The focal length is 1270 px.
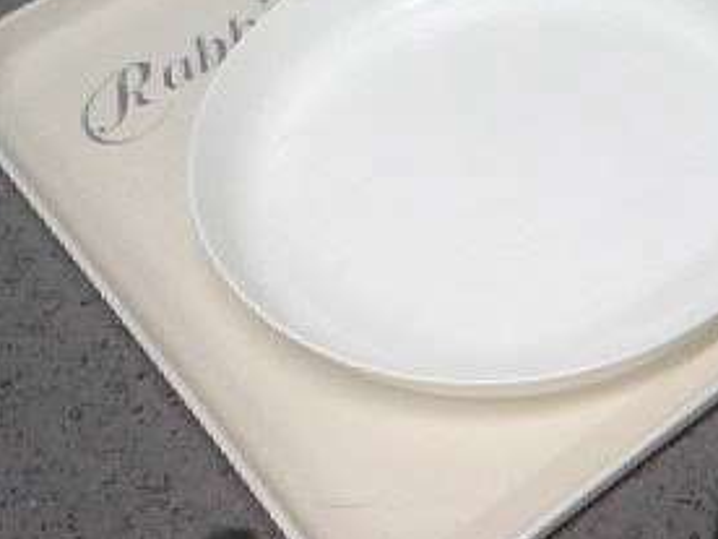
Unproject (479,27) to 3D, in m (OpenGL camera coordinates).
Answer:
(0.039, 0.078, -0.412)

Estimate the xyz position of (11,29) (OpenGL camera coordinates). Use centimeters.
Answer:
(-11.3, 7.9, -44.3)

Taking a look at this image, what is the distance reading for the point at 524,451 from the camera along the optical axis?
12.38 inches

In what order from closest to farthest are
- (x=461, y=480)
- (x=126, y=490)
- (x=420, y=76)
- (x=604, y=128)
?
(x=461, y=480) < (x=126, y=490) < (x=604, y=128) < (x=420, y=76)

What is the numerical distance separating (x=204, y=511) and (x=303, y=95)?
14.1 centimetres

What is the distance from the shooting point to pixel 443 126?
38.8cm

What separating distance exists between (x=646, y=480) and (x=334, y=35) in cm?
18.3

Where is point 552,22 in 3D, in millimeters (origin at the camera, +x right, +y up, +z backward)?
(62, 79, -407)

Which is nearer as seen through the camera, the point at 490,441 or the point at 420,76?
the point at 490,441

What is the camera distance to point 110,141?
0.415m

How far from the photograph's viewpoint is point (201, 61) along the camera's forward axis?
1.413 ft

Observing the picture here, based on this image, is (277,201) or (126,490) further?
(277,201)

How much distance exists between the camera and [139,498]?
33.2 centimetres

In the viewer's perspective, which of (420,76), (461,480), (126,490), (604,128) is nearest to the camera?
(461,480)

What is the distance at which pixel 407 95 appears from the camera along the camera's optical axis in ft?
1.309

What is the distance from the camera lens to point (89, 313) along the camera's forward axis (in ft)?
1.230

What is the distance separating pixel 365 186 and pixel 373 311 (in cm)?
4.7

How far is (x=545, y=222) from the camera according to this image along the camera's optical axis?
356mm

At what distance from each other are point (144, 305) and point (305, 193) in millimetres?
57

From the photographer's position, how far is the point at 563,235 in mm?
353

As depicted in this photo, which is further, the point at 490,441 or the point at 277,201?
the point at 277,201

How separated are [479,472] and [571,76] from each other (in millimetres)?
138
